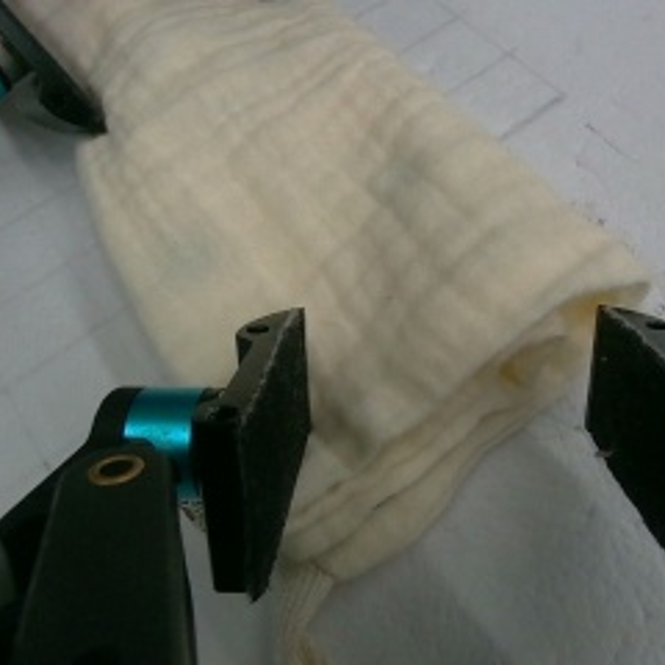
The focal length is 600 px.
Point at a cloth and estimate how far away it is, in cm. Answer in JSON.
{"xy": [383, 234], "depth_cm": 11.5}
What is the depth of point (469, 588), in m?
0.102
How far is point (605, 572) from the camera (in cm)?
10.2
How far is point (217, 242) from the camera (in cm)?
11.9
